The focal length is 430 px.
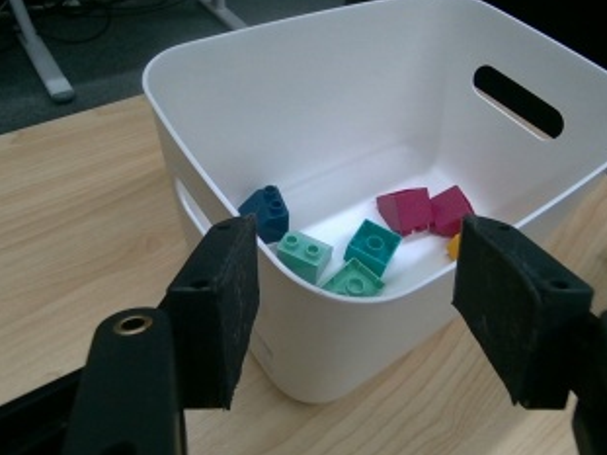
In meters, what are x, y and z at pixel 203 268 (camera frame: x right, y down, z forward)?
(-0.018, 0.008, 0.078)

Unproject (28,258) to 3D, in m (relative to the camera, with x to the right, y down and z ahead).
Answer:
(-0.196, 0.022, 0.306)

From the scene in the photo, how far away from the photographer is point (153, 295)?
0.977ft

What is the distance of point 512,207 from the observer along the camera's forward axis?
1.133 feet

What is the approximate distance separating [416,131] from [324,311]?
288 mm

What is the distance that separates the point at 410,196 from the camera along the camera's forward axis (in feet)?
1.108

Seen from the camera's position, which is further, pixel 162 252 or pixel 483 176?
pixel 483 176

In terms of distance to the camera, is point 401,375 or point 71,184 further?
point 71,184

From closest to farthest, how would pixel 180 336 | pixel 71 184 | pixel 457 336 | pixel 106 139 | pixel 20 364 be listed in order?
pixel 180 336
pixel 20 364
pixel 457 336
pixel 71 184
pixel 106 139

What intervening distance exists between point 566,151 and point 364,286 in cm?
17.5

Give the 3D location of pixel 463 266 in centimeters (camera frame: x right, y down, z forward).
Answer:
(3.7, 0.9, 9.7)

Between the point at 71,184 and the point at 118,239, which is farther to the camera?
the point at 71,184

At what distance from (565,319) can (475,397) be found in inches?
9.36

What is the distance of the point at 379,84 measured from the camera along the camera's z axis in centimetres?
34.6

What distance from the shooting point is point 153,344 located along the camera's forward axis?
6.4 cm

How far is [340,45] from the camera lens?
0.294m

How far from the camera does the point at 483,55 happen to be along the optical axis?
1.048 feet

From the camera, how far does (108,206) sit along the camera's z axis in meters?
0.343

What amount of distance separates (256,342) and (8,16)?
199.0cm

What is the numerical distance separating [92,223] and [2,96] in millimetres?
1381

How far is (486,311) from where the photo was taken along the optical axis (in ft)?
0.285

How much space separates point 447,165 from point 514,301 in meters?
0.335

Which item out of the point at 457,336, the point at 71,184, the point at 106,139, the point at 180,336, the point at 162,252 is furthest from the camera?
the point at 106,139
